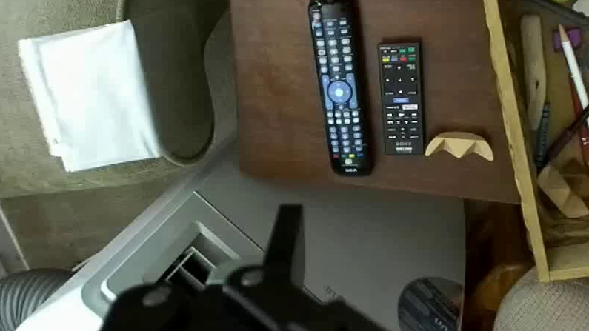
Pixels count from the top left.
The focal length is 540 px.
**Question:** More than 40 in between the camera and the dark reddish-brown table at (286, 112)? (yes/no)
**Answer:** no

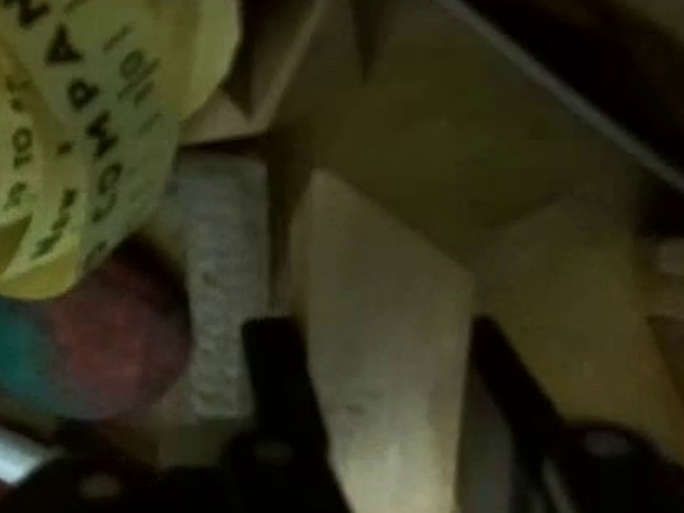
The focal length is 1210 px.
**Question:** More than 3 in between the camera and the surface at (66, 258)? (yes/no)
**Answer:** yes

